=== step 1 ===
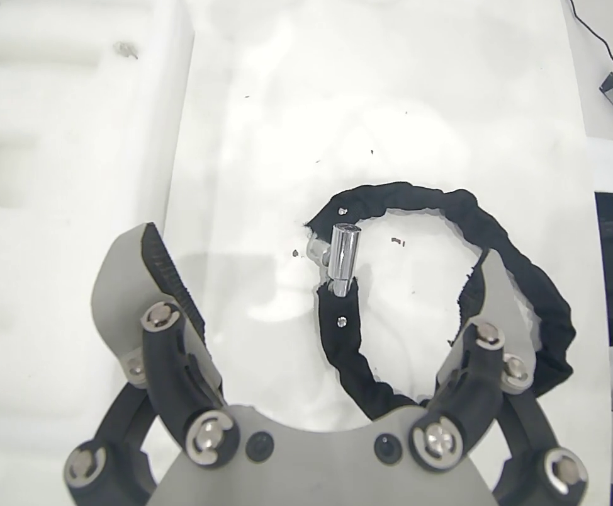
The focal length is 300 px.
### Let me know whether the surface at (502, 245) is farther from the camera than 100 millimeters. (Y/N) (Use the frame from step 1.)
Y

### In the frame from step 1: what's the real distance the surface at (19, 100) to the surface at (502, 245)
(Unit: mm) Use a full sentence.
Measured in 3D, the distance from the surface at (19, 100) to the surface at (502, 245) is 362 millimeters.

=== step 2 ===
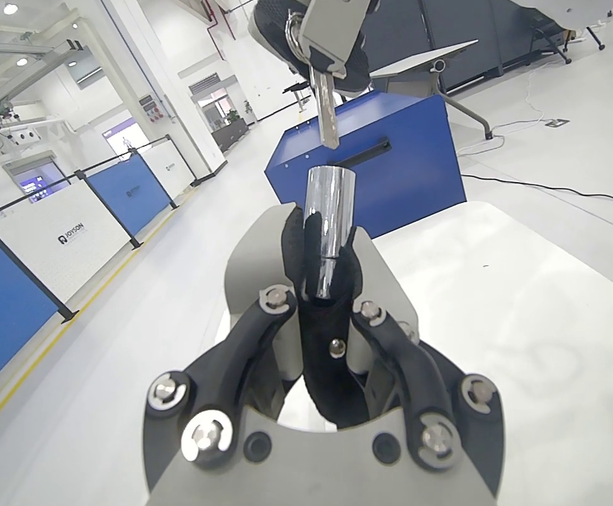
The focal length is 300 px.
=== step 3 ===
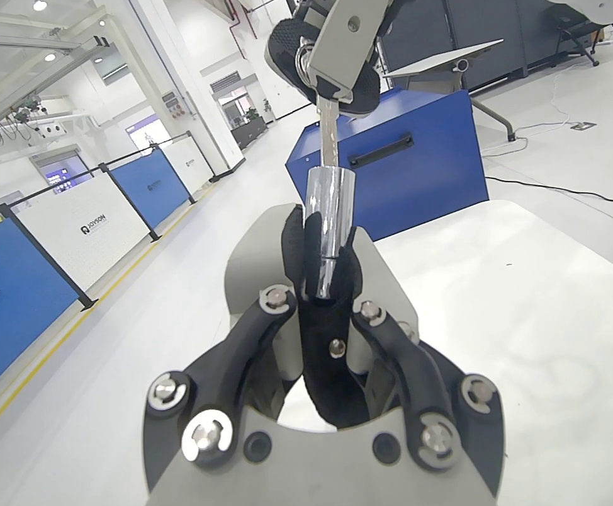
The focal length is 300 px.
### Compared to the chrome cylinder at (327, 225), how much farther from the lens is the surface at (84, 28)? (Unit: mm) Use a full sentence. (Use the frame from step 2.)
Compared with the chrome cylinder at (327, 225), the surface at (84, 28) is farther from the lens by 4058 millimeters.

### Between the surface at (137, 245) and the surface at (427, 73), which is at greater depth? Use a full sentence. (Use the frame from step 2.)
Of the pair the surface at (137, 245) and the surface at (427, 73), the one farther out is the surface at (137, 245).

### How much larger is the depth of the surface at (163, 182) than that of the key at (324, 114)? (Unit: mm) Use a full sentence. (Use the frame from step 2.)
From the camera, the surface at (163, 182) is more distant than the key at (324, 114) by 5143 millimeters.

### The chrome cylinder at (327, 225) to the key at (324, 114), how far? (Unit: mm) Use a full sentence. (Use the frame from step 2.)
The chrome cylinder at (327, 225) and the key at (324, 114) sit about 48 millimeters from each other.

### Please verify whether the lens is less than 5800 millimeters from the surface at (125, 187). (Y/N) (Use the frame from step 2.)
Y

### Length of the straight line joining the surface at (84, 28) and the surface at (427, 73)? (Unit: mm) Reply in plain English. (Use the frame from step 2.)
Straight-line distance, the surface at (84, 28) to the surface at (427, 73): 5015 millimeters.

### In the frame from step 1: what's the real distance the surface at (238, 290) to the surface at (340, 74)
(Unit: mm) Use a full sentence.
Taking depth into account, the surface at (238, 290) and the surface at (340, 74) are 200 millimeters apart.

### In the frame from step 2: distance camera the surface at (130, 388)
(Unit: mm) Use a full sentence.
The estimated depth of the surface at (130, 388) from the camera is 1666 millimeters.

